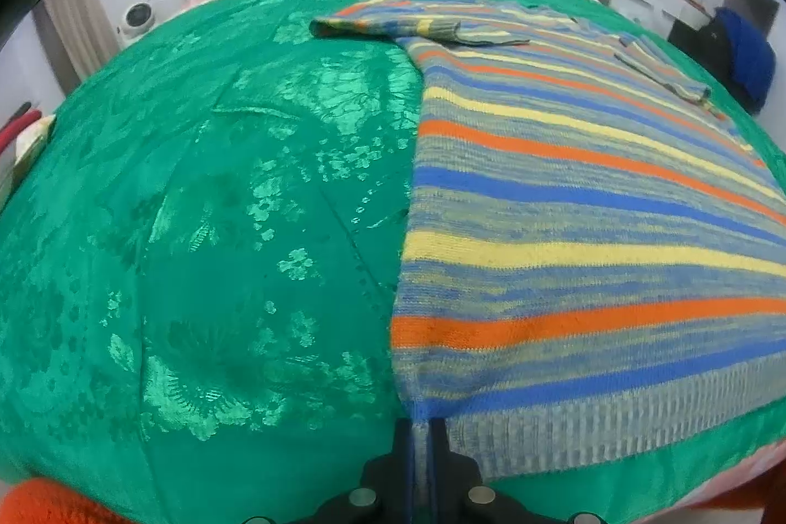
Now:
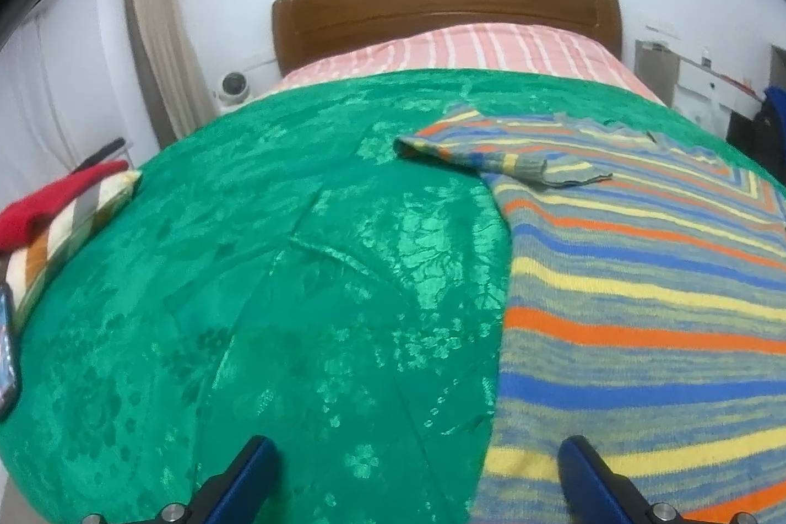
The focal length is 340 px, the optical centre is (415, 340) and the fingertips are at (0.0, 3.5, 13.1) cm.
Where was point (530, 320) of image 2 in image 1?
[442, 129]
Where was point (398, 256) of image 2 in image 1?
[318, 101]
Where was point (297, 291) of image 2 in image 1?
[224, 145]
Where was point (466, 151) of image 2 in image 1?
[382, 21]
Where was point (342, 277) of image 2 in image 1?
[265, 124]
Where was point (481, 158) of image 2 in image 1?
[396, 26]
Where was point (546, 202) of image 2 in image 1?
[460, 56]
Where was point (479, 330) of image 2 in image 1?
[398, 144]
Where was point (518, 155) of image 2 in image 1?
[432, 20]
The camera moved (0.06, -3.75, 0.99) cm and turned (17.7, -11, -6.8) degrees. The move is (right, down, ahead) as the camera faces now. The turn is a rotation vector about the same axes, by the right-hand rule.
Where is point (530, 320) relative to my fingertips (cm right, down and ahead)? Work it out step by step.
Match in image 1: (442, 129)
Lens distortion: too large to triangulate
Estimated depth ≈ 13.7 cm
Right of the camera ≈ 4.8 cm
Down from the camera ≈ -0.8 cm
From the fingertips = (right, down, depth) - fingertips = (4.8, -0.8, 13.7) - (0.0, 3.5, 13.1) = (4.8, -4.3, 0.6) cm
Between the fingers? no
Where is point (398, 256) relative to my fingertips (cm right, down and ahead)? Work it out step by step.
Match in image 1: (318, 101)
Lens distortion: too large to triangulate
Estimated depth ≈ 17.3 cm
Right of the camera = (x - centre x) × depth / focal length = (398 - 415) × 17.3 / 340 = -0.9 cm
Down from the camera = (y - centre y) × depth / focal length = (256 - 340) × 17.3 / 340 = -4.3 cm
From the fingertips = (right, down, depth) - fingertips = (-0.9, -4.3, 17.3) - (0.0, 3.5, 13.1) = (-0.9, -7.8, 4.2) cm
Between the fingers? no
